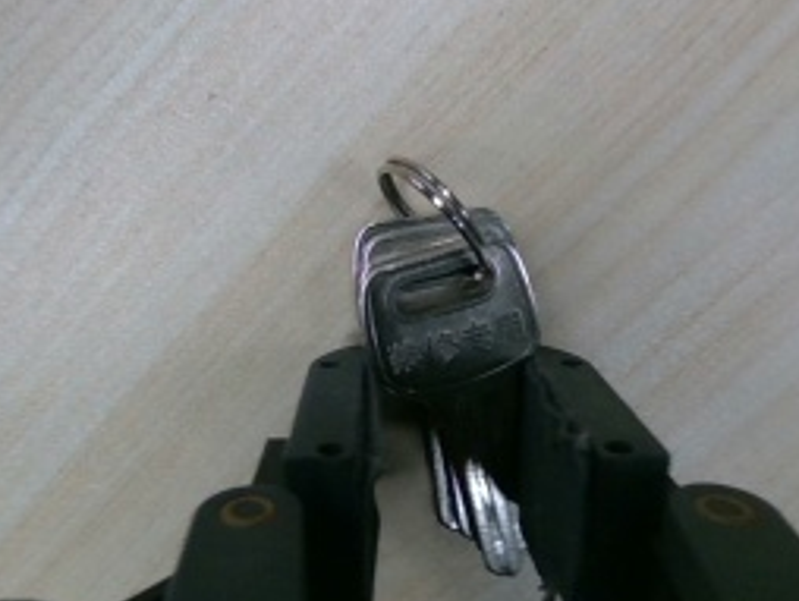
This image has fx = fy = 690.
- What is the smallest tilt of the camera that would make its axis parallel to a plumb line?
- 8 degrees
